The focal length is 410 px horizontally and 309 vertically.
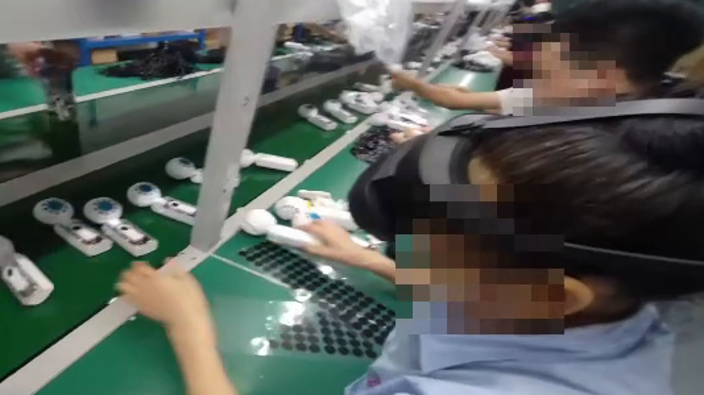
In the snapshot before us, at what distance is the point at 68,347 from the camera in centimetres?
42.6

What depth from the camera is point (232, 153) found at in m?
0.559

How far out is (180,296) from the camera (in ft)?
1.461

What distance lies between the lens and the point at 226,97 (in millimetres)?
504

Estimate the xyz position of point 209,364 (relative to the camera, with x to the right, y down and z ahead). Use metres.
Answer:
(-0.144, 0.237, 0.401)

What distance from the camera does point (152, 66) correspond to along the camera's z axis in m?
1.702

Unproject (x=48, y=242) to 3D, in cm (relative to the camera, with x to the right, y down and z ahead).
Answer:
(-59.0, 11.5, 67.9)

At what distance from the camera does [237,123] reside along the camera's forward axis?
20.94 inches

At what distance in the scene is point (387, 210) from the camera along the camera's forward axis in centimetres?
34.4

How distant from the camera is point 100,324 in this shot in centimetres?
47.7

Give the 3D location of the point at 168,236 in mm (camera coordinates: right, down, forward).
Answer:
(-359, 102, 764)

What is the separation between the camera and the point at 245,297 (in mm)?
627
